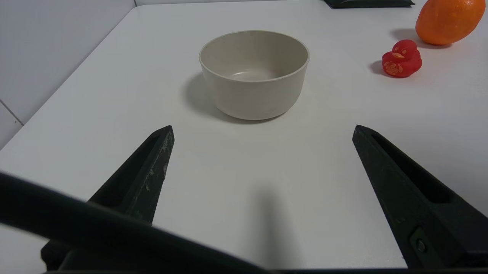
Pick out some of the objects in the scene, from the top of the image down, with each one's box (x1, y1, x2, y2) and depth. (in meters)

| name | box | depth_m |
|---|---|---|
| orange fruit | [416, 0, 486, 45] | 0.339 |
| beige bowl | [199, 30, 310, 120] | 0.312 |
| red rubber duck | [382, 40, 422, 78] | 0.293 |

